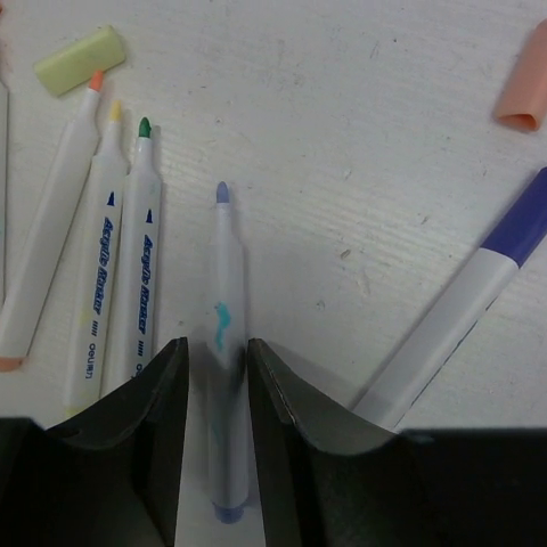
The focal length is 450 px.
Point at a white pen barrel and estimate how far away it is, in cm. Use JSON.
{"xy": [489, 270], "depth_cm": 13.4}
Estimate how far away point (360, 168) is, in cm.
14.5
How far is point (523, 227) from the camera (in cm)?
13.0
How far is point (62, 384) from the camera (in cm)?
16.5
